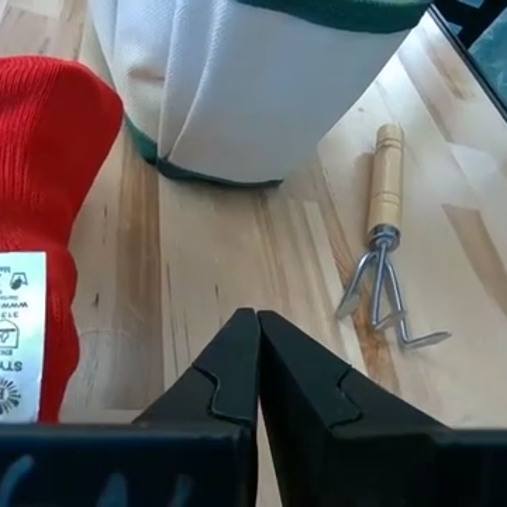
Centering the claw on the wooden handle seen at (x=386, y=188) means moving it 0.09 m to the right and 0.00 m up.
Looking down the gripper's axis, the fingertips are behind the wooden handle seen at (x=386, y=188) by 0.17 m.
